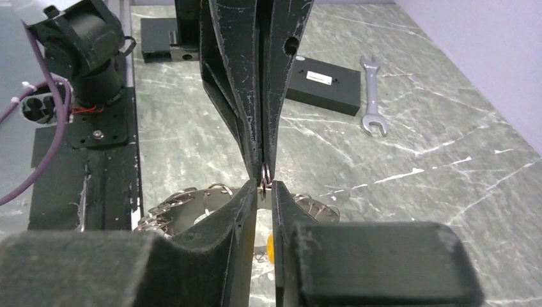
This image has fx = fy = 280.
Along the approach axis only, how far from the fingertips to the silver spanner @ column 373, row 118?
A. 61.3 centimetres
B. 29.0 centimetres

B

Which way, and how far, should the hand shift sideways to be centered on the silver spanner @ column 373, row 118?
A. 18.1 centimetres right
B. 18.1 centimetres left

A

